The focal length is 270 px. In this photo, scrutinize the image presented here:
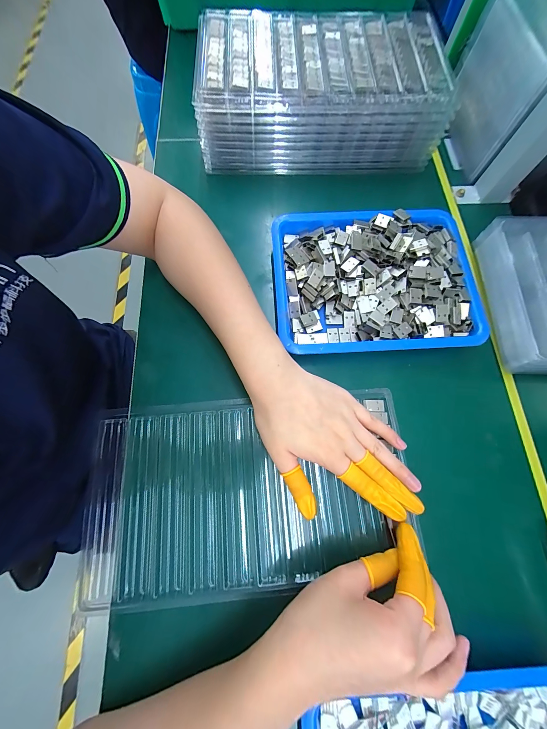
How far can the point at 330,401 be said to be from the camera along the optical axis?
0.774 feet

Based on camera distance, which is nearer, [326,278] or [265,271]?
[326,278]

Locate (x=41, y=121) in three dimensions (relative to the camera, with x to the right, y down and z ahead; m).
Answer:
(-0.160, -0.167, 0.183)

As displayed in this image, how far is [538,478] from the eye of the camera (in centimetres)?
24.9

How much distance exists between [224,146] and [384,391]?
1.175 feet

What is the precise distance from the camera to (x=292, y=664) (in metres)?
0.16

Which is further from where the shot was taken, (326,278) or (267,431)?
(326,278)

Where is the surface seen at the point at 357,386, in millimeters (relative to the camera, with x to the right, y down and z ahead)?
(87, 23, 278)

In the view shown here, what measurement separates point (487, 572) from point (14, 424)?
0.42 m

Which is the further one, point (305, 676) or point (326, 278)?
point (326, 278)

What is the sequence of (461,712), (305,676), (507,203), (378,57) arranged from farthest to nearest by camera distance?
(507,203) > (378,57) > (461,712) > (305,676)

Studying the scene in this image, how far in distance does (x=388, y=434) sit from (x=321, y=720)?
213mm

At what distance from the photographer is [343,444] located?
0.23m

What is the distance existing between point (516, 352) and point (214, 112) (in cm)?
42.0

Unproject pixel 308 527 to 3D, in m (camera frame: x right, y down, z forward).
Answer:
(0.033, 0.151, 0.246)

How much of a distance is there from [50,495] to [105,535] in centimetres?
8.7

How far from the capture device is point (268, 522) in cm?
24.6

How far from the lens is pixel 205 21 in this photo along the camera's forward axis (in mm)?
333

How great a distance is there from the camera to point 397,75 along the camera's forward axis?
11.86 inches

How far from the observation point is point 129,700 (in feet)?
0.66

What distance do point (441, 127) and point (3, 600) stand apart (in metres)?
1.38

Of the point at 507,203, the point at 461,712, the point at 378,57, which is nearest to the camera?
the point at 461,712

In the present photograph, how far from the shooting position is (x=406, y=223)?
306mm
